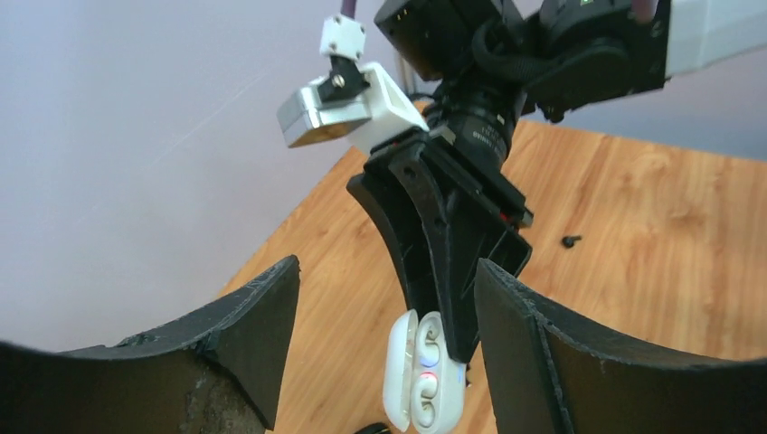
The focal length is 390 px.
Query: How far to the left or right of where the gripper is pointing is the white earbud located at column 424, row 388? No need to be exact.
Result: About 20 millimeters to the right.
